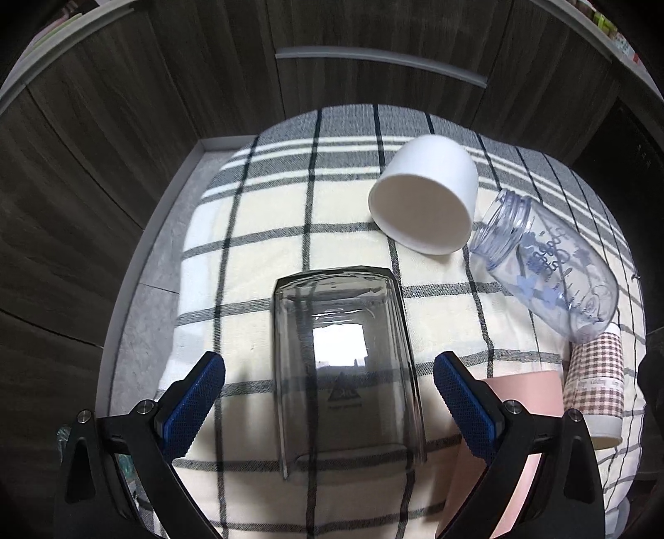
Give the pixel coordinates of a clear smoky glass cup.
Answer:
(348, 368)

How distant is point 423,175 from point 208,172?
988 mm

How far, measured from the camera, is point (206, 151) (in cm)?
89.5

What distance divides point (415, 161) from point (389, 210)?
0.123 feet

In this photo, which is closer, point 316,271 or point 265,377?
point 265,377

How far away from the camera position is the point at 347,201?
0.632ft

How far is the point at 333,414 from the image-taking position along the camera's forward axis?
0.449 ft

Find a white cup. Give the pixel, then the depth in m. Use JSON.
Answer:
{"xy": [423, 199], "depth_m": 0.133}

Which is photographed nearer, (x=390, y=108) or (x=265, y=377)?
(x=265, y=377)

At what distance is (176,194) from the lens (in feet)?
2.634

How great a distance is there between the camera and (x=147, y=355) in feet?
2.035

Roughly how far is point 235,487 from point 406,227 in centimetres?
20.8

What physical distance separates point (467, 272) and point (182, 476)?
25.7 cm

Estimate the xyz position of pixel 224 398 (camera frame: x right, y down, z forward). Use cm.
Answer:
(-6.7, 7.4, 14.0)

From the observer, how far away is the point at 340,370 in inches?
5.78

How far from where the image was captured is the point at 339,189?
19.7 centimetres

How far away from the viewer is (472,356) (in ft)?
0.483

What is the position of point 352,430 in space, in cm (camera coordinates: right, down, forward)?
(1.4, 8.9, 13.3)
